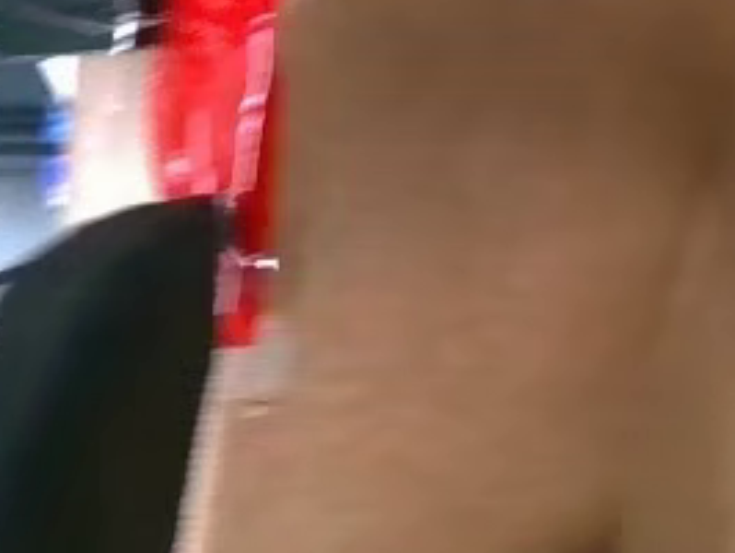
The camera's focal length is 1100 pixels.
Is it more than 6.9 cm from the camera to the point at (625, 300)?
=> yes
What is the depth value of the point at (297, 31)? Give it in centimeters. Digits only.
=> 9.8
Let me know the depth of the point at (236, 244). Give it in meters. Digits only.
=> 0.108
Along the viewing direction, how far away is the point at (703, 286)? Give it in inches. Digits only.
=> 5.1
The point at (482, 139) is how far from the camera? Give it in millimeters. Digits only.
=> 113
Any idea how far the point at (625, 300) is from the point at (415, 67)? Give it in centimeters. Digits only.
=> 5.0
